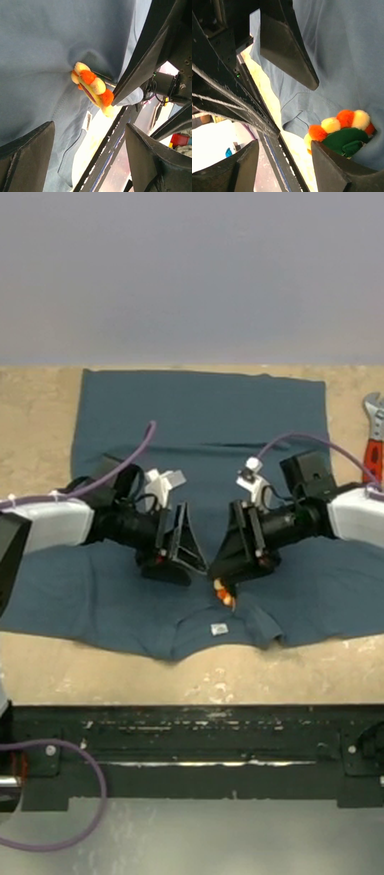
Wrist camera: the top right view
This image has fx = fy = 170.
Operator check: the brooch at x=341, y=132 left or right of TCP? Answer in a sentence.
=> Horizontally, the brooch at x=341, y=132 is offset from the gripper to the right.
